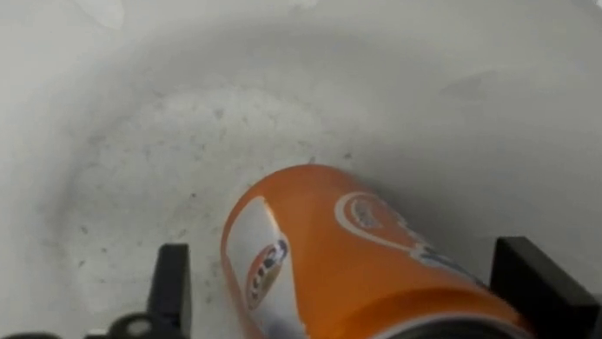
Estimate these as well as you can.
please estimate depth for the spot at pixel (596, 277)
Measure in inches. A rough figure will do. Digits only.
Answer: 9
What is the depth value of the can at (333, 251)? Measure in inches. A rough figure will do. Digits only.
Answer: 6
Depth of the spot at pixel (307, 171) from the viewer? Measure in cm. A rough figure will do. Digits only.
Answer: 20
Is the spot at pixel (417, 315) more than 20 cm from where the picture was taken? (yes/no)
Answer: No.
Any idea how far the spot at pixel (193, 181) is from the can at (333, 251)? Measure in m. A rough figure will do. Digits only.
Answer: 0.07
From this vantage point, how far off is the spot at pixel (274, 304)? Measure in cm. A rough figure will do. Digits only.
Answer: 15
